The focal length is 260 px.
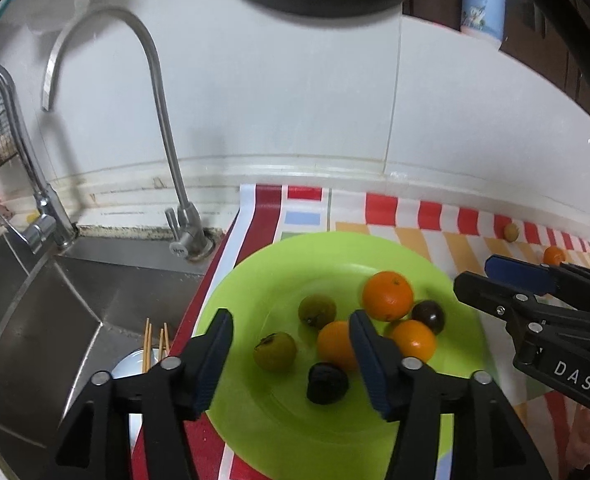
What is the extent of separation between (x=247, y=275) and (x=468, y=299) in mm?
168

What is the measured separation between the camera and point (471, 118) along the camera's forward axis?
23.5cm

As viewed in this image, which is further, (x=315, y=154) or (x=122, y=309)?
(x=122, y=309)

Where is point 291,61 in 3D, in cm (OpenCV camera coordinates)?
(-0.3, -19.3, 22.7)

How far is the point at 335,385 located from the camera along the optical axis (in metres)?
0.134

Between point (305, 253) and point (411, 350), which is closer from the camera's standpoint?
point (411, 350)

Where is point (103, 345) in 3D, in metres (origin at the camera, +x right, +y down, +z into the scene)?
(-0.376, 0.204, 0.362)

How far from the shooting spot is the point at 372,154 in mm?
292

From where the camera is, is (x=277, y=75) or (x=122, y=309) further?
(x=122, y=309)

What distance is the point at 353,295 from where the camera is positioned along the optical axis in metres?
0.211

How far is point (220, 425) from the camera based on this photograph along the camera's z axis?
0.383 feet

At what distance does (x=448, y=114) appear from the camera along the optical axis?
23.9 centimetres

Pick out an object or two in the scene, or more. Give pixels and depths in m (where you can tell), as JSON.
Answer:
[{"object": "white tiled wall", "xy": [295, 112], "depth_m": 0.267}, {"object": "bottle", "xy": [482, 1]}, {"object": "small yellow-green fruit", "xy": [511, 232]}, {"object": "lime green plate", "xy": [251, 283], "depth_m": 0.208}, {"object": "steel sink", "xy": [46, 300]}]

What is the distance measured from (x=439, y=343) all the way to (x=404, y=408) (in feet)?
0.452

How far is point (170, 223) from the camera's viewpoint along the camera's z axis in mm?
223

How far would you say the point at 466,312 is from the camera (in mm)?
175

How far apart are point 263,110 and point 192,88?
0.304 feet

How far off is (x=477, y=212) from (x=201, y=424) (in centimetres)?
40.1
